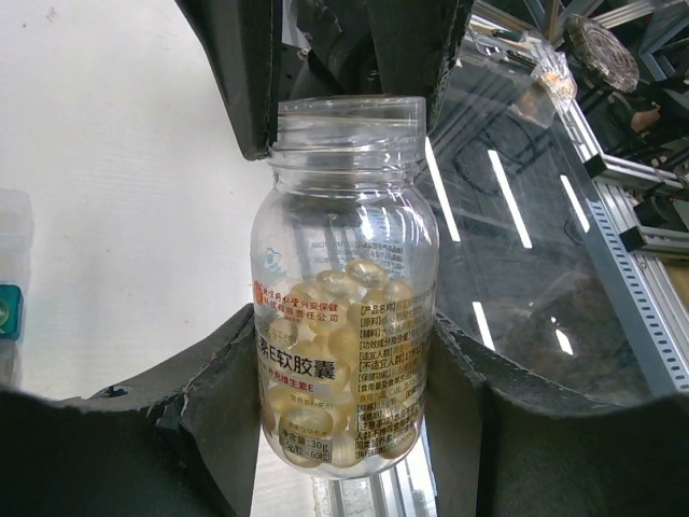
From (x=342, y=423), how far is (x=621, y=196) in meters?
0.693

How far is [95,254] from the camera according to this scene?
0.849ft

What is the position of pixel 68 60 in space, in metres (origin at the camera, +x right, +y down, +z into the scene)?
(-0.207, -0.151, 0.312)

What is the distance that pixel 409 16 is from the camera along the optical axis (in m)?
0.102

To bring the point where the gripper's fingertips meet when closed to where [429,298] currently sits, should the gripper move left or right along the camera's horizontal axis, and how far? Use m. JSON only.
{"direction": "right", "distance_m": 0.022}

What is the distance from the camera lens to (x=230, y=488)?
0.317 ft

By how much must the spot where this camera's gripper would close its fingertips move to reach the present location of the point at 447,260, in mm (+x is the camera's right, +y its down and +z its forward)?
(97, -21, 254)

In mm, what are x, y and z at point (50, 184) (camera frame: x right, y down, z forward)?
(-188, -50, 266)

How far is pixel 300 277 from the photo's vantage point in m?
0.096

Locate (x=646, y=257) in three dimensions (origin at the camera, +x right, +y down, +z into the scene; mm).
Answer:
(417, -7, 578)

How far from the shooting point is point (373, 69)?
28.9cm

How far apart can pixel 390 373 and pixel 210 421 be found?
0.044 meters

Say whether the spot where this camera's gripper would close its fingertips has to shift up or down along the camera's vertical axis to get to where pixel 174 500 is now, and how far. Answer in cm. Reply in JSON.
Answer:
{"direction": "down", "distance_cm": 2.3}

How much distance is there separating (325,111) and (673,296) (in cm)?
66.1

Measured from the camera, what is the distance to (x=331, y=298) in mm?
95

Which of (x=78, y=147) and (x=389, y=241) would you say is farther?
(x=78, y=147)

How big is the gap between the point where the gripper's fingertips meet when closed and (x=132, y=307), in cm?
16.7

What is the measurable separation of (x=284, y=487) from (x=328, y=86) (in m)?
0.276

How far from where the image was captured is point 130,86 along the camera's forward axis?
32.6cm

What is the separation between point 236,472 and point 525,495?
0.223 feet

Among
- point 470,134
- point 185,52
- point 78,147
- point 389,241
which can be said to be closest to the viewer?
point 389,241

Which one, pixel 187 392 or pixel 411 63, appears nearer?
pixel 187 392

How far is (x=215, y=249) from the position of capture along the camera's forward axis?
11.70 inches

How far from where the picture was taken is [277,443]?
0.116 meters

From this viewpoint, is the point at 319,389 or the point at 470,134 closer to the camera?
the point at 319,389

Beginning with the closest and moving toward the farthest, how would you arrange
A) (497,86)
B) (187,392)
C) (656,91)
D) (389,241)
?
(187,392) < (389,241) < (497,86) < (656,91)

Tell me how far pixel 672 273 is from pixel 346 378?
679 millimetres
